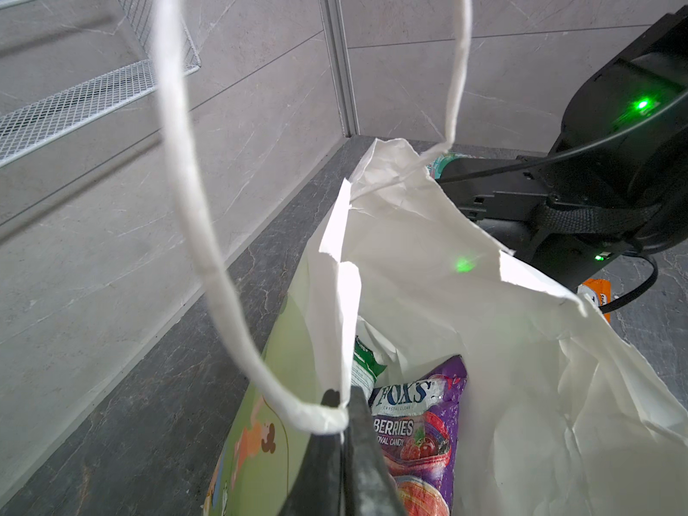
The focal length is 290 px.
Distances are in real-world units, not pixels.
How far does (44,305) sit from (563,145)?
1.808 ft

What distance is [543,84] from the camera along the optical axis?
540 mm

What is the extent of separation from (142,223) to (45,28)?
0.222 metres

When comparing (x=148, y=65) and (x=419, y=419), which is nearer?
(x=419, y=419)

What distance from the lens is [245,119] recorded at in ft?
1.725

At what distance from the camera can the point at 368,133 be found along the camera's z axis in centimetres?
80.4

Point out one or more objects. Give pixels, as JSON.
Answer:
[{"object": "white cord handle", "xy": [181, 179]}]

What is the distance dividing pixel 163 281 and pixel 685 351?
67.4 centimetres

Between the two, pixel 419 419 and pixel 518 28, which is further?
pixel 518 28

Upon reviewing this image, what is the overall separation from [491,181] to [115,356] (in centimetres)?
53.4

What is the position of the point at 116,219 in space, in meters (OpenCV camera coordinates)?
(-0.312, -0.050, 0.393)

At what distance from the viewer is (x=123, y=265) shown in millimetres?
415

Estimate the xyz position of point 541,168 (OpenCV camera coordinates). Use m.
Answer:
(0.122, -0.052, 0.175)

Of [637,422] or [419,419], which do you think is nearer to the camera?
[637,422]

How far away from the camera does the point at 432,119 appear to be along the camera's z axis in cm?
68.9

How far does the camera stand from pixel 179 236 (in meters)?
0.472

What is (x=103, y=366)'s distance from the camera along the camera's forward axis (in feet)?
1.398

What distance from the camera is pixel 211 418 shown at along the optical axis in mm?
361
